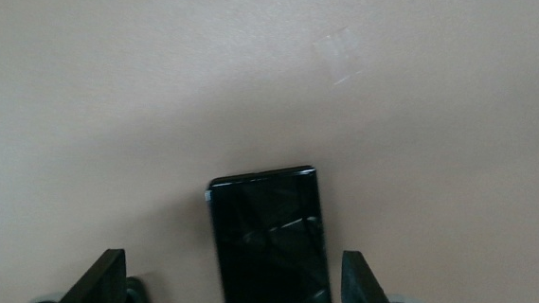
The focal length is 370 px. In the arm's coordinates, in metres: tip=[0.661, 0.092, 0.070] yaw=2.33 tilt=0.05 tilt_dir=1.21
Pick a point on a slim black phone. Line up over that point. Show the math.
Slim black phone: pixel (266, 215)
Going straight down, the gripper lands at: (238, 206)
Gap right in the image ≈ 0.016 m
Gap up in the image ≈ -0.006 m
Image right, in the arm's axes = (cos(yaw), sin(yaw)) = (cos(2.33), sin(2.33)) = (-0.688, 0.725)
Image up, in the arm's axes = (-sin(yaw), cos(yaw)) = (-0.725, -0.688)
Move = gap right * image right + gap up * image up = 0.016 * (-0.688, 0.725) + (-0.006) * (-0.725, -0.688) = (-0.007, 0.016) m
Goal = tip + move = (0.661, 0.092) + (-0.007, 0.016) = (0.654, 0.108) m
Distance to move = sqrt((-0.007)^2 + 0.016^2) = 0.017 m
Lined up already (within 0.02 m)? 0.017 < 0.02, so yes
